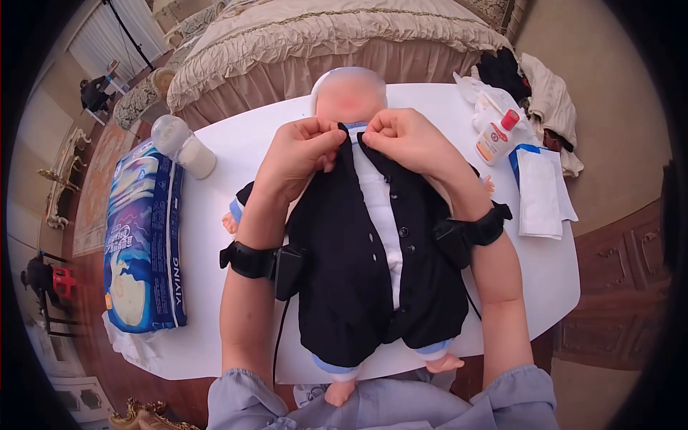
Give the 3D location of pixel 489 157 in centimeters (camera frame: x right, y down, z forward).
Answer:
(27.5, -11.2, 33.8)

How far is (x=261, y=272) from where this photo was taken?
0.743 feet

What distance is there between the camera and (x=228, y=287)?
228 mm

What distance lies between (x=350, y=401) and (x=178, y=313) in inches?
12.23

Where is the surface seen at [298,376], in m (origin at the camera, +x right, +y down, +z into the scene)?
(-0.070, 0.247, 0.266)

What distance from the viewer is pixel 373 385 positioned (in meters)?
0.277

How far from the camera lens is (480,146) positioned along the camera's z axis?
13.57 inches

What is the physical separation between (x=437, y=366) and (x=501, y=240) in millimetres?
197

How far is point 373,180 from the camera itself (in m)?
0.247

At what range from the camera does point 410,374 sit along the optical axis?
1.111 feet

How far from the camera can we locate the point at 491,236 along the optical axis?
0.207 m

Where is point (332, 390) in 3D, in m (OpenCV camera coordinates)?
(-0.016, 0.241, 0.234)

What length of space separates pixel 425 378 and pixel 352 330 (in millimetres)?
260

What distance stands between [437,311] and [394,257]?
8.7 cm

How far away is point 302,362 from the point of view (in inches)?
10.40

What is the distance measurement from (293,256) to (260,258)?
39 millimetres

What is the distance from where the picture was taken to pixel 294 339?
268 mm
